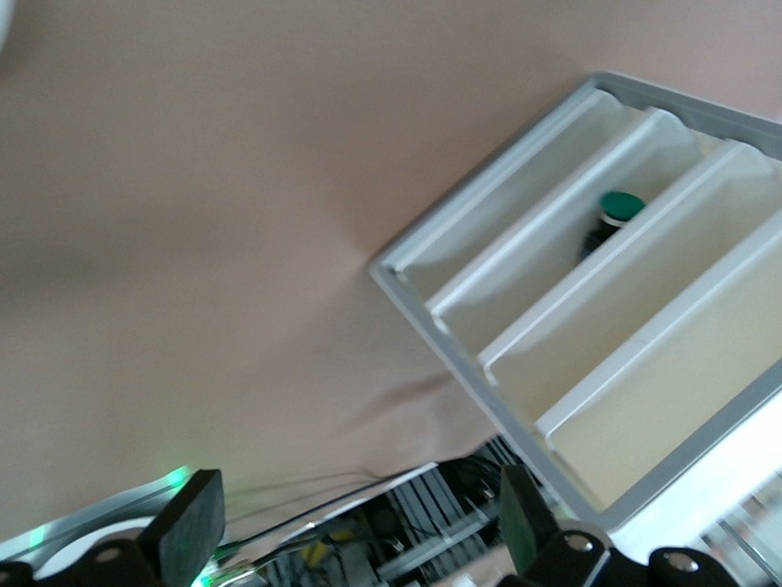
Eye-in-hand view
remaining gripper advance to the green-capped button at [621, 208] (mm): 242
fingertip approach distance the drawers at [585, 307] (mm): 183
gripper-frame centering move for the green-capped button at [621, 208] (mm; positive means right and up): [+200, +117]
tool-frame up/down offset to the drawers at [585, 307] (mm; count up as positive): +40
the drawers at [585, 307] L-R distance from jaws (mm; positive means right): +149
